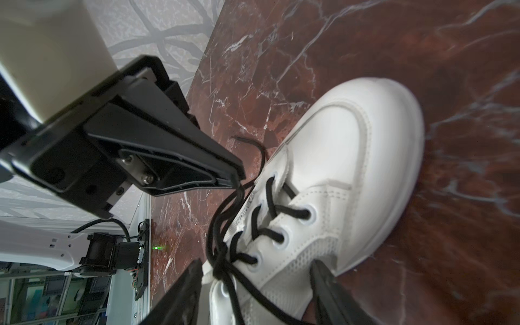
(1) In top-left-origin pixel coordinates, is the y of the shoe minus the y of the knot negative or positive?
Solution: negative
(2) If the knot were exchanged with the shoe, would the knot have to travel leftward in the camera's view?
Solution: no
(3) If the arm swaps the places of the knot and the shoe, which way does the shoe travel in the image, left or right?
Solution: left
